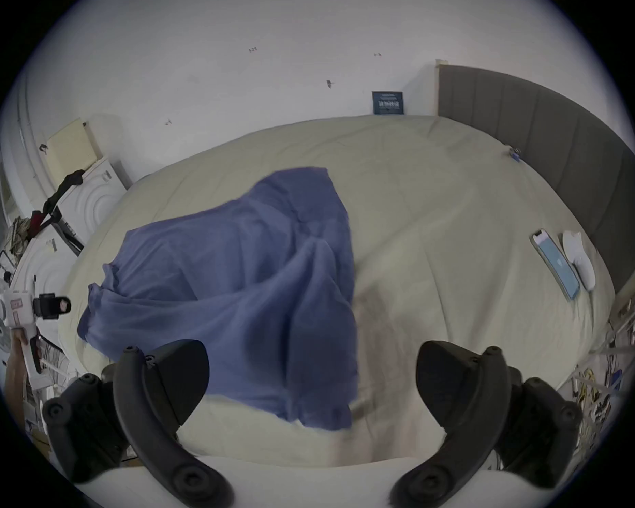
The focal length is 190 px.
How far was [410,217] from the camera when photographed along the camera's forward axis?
0.274 m

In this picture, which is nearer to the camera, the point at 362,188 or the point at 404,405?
the point at 404,405

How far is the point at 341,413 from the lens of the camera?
0.477 ft

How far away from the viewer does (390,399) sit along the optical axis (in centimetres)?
13.9

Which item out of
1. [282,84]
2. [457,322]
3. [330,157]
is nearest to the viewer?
[457,322]

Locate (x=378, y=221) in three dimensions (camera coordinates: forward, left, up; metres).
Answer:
(0.279, -0.092, 0.049)

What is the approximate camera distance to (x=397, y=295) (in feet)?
0.675

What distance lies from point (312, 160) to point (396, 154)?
0.209m

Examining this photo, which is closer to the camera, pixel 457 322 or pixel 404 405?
pixel 404 405

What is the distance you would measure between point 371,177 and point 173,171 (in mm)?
950

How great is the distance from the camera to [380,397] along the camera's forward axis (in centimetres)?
14.3

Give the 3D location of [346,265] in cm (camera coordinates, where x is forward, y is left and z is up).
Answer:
(23.0, -3.5, -1.3)

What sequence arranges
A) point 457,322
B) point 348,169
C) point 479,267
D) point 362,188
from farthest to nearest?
point 348,169 → point 362,188 → point 479,267 → point 457,322

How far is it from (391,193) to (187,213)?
451 millimetres

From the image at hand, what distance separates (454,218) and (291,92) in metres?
0.989

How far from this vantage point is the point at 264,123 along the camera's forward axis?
2.885 ft

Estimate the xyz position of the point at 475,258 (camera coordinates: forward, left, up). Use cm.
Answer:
(21.0, -21.8, -0.7)

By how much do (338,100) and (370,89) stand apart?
18.8 centimetres

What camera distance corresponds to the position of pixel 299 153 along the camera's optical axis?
1.600 feet

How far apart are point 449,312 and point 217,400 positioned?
276 mm

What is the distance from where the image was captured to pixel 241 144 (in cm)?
72.7

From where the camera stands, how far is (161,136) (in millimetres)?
822

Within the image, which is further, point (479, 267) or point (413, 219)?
point (413, 219)
